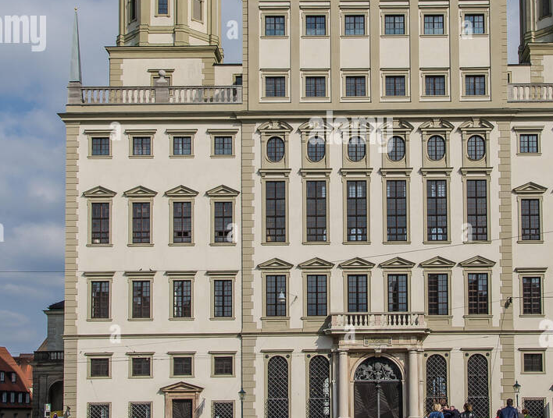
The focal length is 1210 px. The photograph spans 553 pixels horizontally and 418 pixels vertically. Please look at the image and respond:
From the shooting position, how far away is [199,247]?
61.5 metres

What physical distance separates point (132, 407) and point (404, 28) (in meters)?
23.6

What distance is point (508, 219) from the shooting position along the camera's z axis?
198 ft

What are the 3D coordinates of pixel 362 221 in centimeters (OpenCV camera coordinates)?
(432, 61, 6103)

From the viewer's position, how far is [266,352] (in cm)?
6035

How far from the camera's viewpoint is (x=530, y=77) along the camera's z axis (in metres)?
64.2

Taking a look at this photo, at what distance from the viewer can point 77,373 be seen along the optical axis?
60800 mm

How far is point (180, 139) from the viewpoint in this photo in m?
62.3

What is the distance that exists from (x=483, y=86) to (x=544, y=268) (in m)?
9.82

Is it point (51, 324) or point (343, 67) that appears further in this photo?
point (51, 324)

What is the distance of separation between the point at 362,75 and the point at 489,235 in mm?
10482

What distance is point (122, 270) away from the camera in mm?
61444

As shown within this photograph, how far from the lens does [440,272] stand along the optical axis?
60342mm

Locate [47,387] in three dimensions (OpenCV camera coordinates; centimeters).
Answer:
(-1484, 1162, 7999)

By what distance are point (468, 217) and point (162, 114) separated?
16439 millimetres

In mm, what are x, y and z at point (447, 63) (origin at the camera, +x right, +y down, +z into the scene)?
(8786, -7507, 61737)

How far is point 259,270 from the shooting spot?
200ft

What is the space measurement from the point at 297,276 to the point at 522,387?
12488 mm

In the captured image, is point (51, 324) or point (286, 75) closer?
point (286, 75)

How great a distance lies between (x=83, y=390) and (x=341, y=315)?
13288mm
